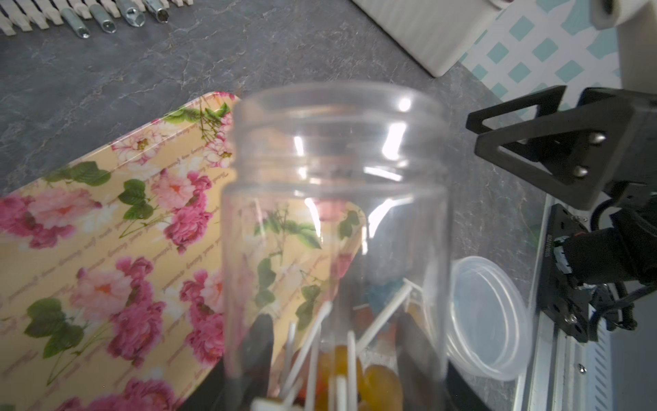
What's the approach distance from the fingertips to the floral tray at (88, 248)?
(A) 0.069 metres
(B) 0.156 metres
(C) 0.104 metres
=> (A) 0.069 metres
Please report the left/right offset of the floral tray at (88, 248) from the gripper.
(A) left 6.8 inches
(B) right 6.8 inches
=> (A) left 6.8 inches
